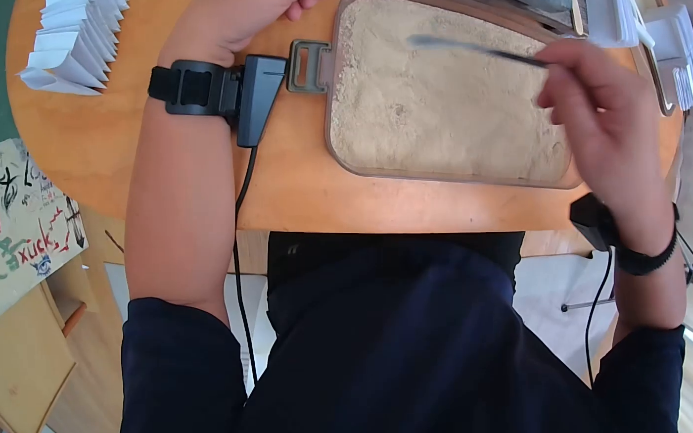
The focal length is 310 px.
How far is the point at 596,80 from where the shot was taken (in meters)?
0.113

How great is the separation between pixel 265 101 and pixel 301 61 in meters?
0.039

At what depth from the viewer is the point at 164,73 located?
0.517 feet

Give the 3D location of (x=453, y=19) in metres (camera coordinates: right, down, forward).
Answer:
(0.096, -0.179, 0.222)

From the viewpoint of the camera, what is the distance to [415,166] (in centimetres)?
25.9

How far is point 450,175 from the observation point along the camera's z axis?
267 mm

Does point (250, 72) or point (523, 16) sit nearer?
point (250, 72)

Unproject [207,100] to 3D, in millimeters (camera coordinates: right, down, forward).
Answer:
(-93, -75, 175)

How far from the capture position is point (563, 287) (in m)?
1.217

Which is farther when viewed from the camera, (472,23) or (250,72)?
(472,23)

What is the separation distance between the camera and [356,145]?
0.821 feet

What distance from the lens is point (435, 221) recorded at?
0.961 feet

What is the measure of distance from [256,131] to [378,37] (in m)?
0.127

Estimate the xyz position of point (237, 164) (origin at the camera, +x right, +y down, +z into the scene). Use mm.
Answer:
(-94, -43, 248)

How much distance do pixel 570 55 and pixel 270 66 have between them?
0.645 ft

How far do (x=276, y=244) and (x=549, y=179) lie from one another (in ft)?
1.185

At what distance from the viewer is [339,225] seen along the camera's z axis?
282 mm

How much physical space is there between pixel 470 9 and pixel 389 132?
0.145 m

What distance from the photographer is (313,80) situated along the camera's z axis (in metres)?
0.205

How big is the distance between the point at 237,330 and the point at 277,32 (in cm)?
31.8
